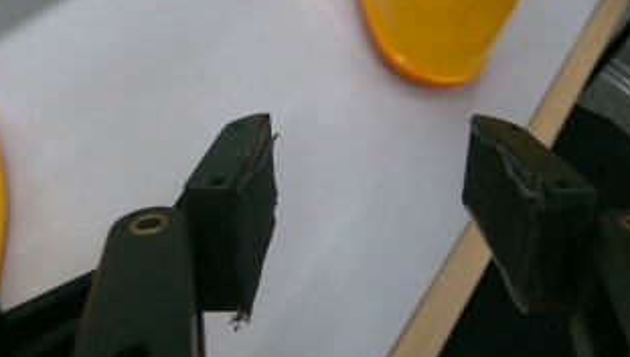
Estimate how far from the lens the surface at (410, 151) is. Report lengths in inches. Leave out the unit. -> 8.5
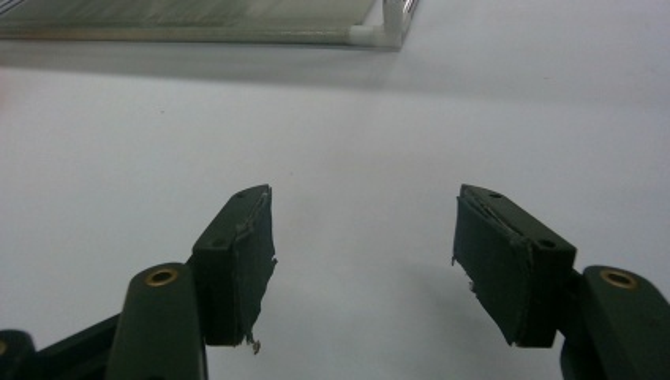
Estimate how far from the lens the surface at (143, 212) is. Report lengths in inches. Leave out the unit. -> 6.7
